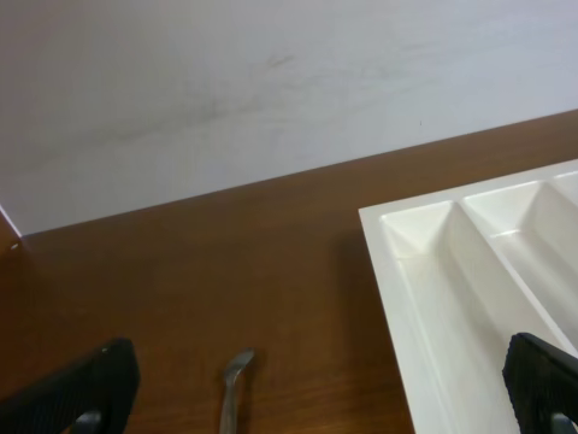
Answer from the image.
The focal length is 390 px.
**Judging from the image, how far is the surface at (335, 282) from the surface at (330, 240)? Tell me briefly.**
The real-world distance between the surface at (335, 282) and the surface at (330, 240) is approximately 74 millimetres.

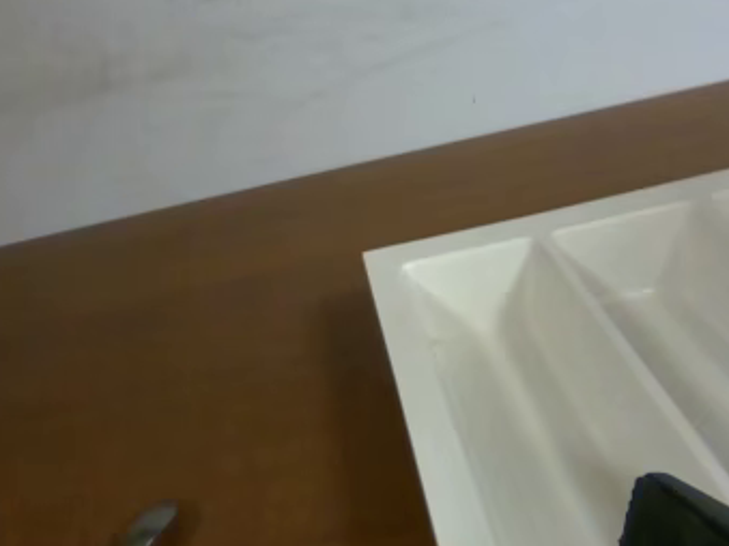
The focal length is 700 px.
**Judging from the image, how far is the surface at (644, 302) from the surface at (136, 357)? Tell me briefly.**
The real-world distance between the surface at (644, 302) and the surface at (136, 357) is approximately 298 millimetres.

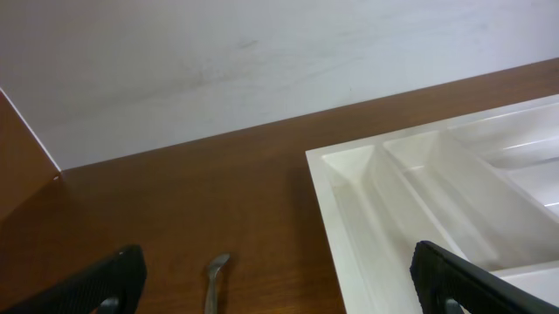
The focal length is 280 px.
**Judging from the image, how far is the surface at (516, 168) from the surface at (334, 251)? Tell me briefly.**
The real-world distance between the surface at (516, 168) and the surface at (334, 251) is approximately 267 millimetres.

